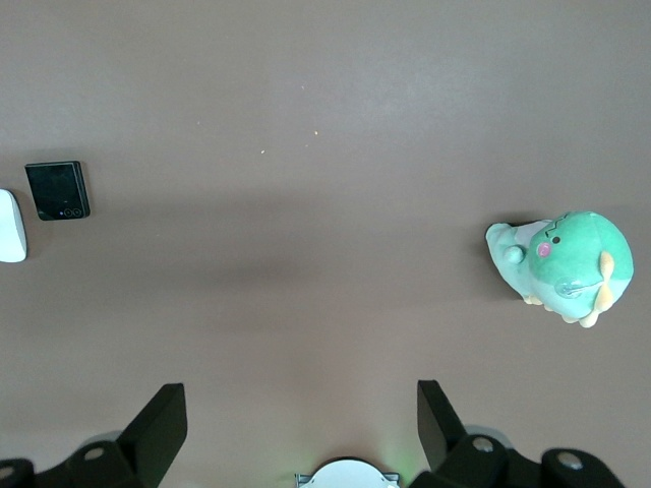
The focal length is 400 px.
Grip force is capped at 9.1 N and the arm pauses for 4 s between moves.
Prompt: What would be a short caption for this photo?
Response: Gripper facing a plush toy and small items

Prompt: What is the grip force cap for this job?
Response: 9.1 N

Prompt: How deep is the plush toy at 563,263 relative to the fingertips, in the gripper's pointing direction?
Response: Counting only the direction the gripper points, the plush toy at 563,263 is ahead of the jaw tips by 27.4cm.

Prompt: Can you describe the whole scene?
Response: A plain grey-brown surface is seen from a gripper's camera, with two black fingers at the bottom edge. A mint-green plush toy lies on the right, while a small black rectangular object and a partly visible white object sit on the left. A rounded white part shows at the bottom centre.

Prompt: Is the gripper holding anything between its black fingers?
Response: No, there is nothing held between the fingers.

